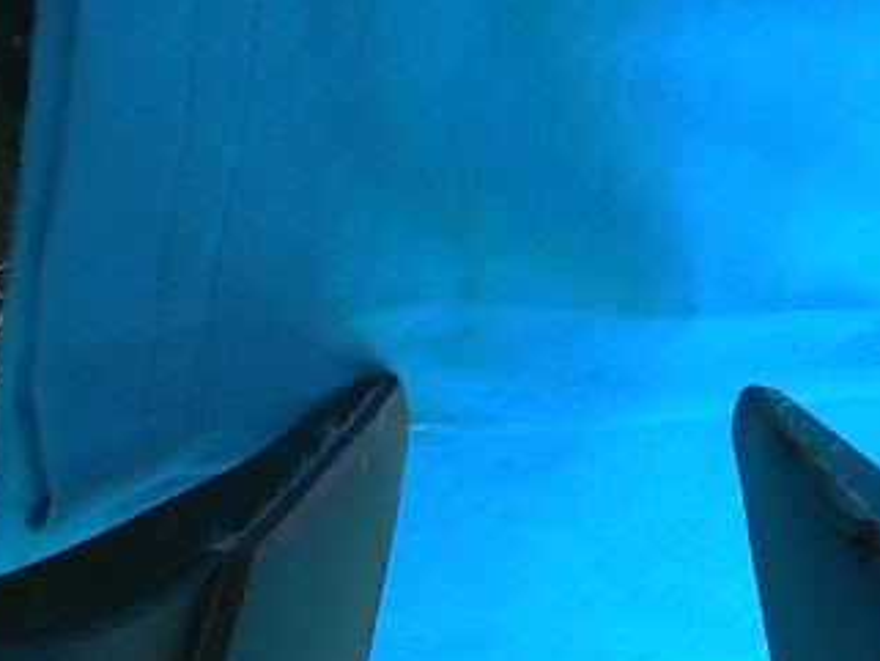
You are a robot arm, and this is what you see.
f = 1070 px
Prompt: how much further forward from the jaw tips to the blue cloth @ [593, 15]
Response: ~3.3cm.

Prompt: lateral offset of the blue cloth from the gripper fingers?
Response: 0.4cm right.

